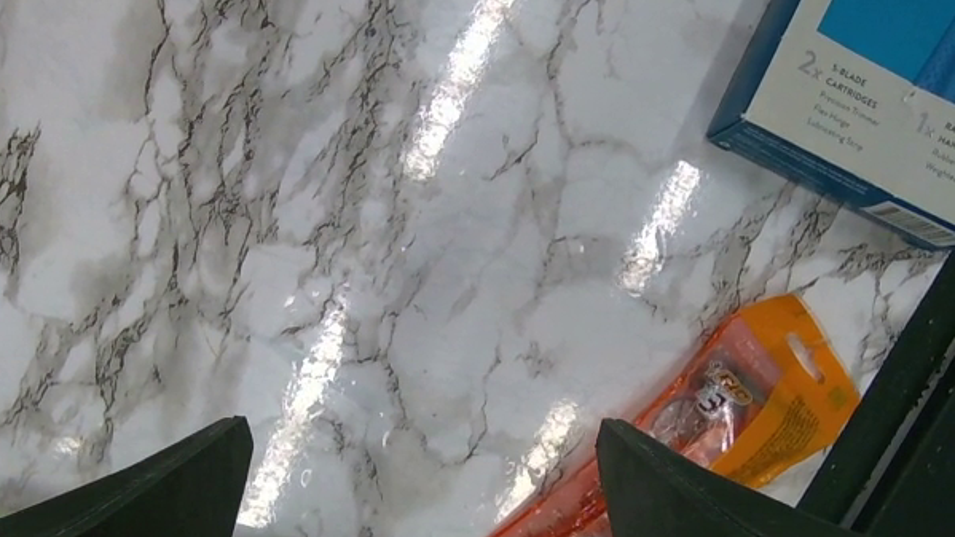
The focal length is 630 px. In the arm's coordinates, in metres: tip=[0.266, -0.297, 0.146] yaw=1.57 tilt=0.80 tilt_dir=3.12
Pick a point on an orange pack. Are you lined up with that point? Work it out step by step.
Orange pack: at (766, 395)
Spot straight below the gripper: (429, 377)
Gap right in the picture ≈ 0.144 m
Gap up in the picture ≈ -0.008 m
Picture right, in the arm's axes = (cos(yaw), sin(yaw)) = (cos(1.57), sin(1.57)) = (0.001, 1.000)
Picture up, in the arm's axes = (-sin(yaw), cos(yaw)) = (-1.000, 0.001)
Move = gap right × picture right + gap up × picture up = 0.144 × (0.001, 1.000) + (-0.008) × (-1.000, 0.001) = (0.008, 0.144) m
New position = tip + move = (0.266, -0.297) + (0.008, 0.144) = (0.274, -0.153) m
Length of the move = √(0.008² + 0.144²) = 0.144 m
Lined up (within 0.02 m)? 0.144 ≥ 0.02, so no
